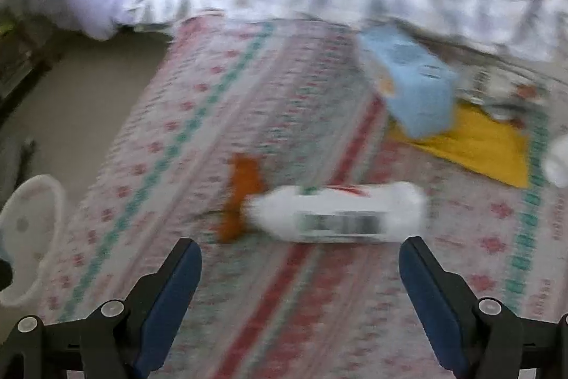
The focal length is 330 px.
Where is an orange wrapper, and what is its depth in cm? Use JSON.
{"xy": [241, 190], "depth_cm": 24.3}
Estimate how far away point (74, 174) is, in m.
0.771
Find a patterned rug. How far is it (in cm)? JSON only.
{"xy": [246, 341], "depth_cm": 19.1}
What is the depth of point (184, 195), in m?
0.267
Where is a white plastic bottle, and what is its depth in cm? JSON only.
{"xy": [338, 213], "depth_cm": 19.6}
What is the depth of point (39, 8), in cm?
100.2
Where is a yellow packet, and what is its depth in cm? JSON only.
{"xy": [478, 145], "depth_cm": 22.0}
